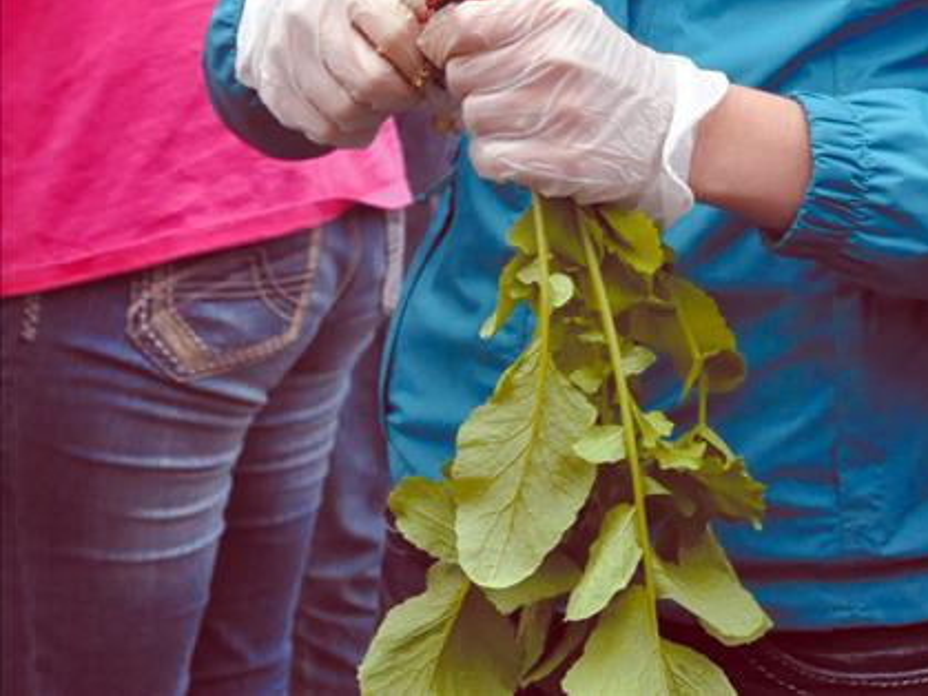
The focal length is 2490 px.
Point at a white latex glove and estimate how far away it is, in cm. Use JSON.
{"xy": [572, 100], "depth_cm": 108.1}
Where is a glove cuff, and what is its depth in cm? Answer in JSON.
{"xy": [683, 138], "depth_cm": 107.9}
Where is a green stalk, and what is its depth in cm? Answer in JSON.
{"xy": [625, 415], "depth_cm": 105.1}
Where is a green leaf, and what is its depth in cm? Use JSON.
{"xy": [519, 473], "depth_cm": 104.5}
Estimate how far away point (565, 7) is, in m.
1.073
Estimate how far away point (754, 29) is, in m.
1.124
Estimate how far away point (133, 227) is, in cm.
138.3
